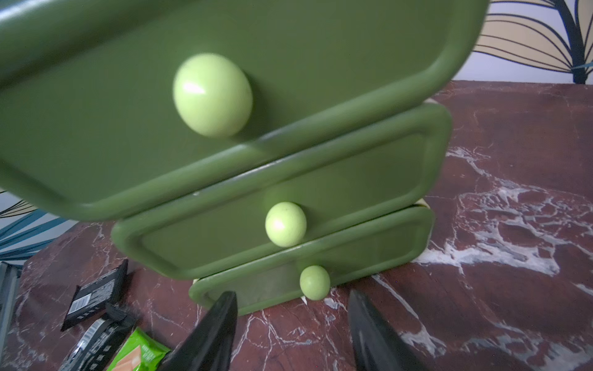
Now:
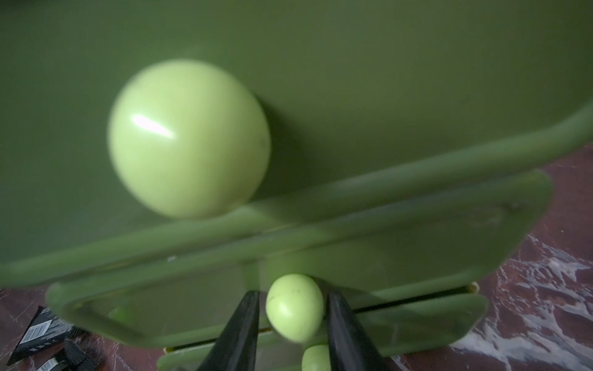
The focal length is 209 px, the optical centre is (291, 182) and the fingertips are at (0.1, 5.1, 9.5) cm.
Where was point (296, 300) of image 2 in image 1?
[281, 213]
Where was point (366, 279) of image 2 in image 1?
[336, 204]
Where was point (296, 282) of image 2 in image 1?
[285, 205]
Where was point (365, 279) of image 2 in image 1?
[336, 204]
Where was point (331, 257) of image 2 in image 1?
[307, 185]
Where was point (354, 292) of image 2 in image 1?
[330, 217]
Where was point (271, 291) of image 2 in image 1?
[268, 214]
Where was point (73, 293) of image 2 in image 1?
[130, 228]
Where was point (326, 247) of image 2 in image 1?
[303, 176]
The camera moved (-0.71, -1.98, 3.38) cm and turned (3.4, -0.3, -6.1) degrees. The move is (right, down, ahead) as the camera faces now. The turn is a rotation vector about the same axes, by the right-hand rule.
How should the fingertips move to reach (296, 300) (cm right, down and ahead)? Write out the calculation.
In image 1: (281, 213)
Lens distortion: small
With the camera's turn undone = (281, 213) rotated by (-3.4, 0.3, 6.1) degrees = (278, 225)
Disparity in y = 225 - 300 = -75 px
Pixels from centre = 225 - 182 = 43 px
Depth = (focal length × move down - pixels from centre × move ahead) / disparity = (209 × (-1.98) - 43 × 3.38) / (-75) = (-413.82 - 145.34) / (-75) = -559.16 / (-75) = 7.5 cm
Right of the camera ≈ 0.2 cm
Down from the camera ≈ 3.9 cm
Offset = (right, down, depth) - fingertips = (0.2, 3.9, 7.5) - (0.1, 5.1, 9.5) = (0.1, -1.2, -2.0) cm
Would the fingertips close on that exact spot? no
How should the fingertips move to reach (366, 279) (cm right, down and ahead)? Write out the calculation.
In image 1: (336, 204)
Lens distortion: small, but non-square pixels can throw off triangulation
Depth by eye ≈ 9.2 cm
Right of the camera ≈ 3.3 cm
Down from the camera ≈ 4.0 cm
Offset = (right, down, depth) - fingertips = (3.3, 4.0, 9.2) - (0.1, 5.1, 9.5) = (3.2, -1.1, -0.3) cm
Would the fingertips close on that exact spot? maybe
